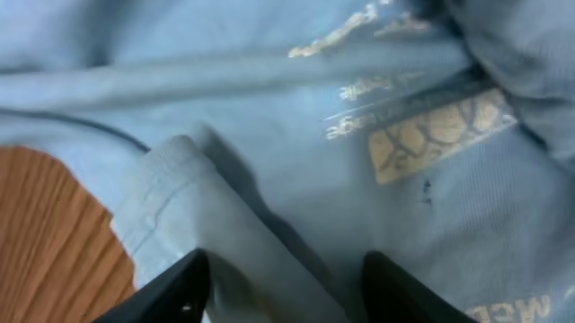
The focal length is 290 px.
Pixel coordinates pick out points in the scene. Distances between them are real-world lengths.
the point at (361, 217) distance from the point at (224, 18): 8.0 cm
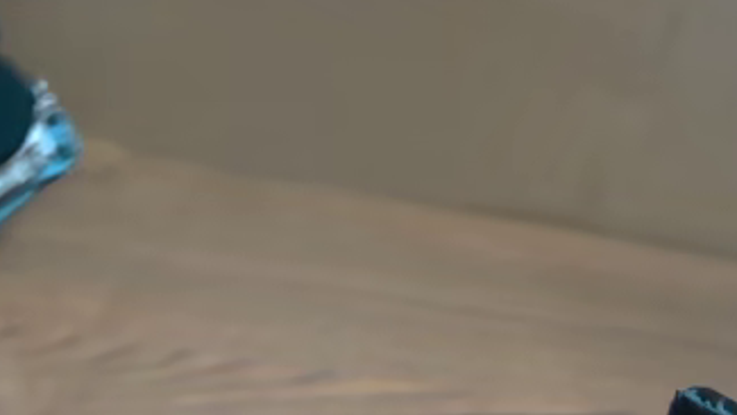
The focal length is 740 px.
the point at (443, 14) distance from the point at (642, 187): 27.2 cm
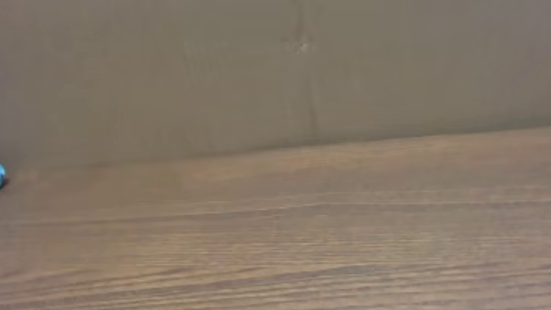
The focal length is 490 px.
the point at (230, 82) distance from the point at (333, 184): 19.5 cm
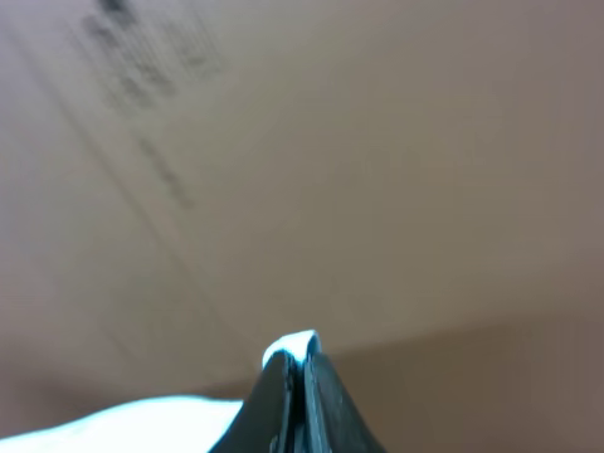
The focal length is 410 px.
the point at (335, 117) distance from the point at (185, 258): 21.5 cm
